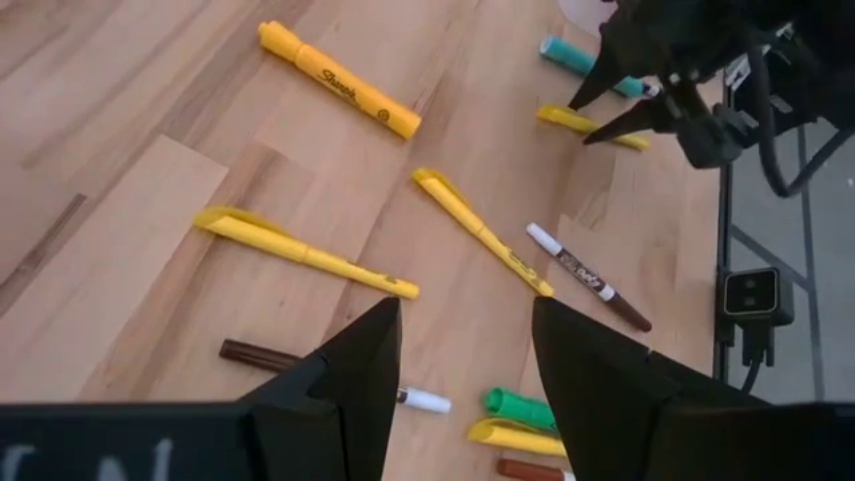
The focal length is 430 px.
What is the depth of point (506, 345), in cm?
30.4
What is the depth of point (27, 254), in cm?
20.5
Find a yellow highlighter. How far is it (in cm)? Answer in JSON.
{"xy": [429, 178], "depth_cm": 30.4}
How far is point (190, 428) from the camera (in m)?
0.035
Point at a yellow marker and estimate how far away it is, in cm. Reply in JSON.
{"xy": [227, 221], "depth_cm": 23.9}
